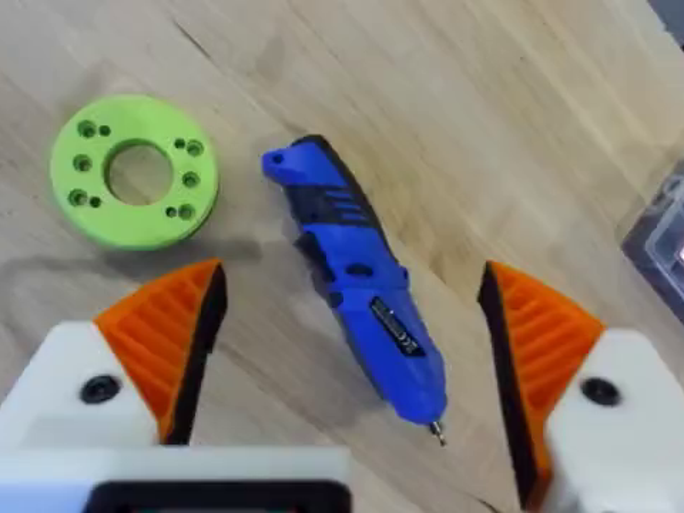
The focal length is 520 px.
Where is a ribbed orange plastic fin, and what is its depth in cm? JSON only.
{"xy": [545, 332], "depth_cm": 16.7}
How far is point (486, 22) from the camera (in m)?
0.398
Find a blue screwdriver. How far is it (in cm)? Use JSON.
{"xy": [342, 242], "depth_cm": 31.2}
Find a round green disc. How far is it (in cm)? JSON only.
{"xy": [127, 120], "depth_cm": 29.3}
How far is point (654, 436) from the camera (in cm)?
13.0
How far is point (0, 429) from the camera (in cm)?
13.1
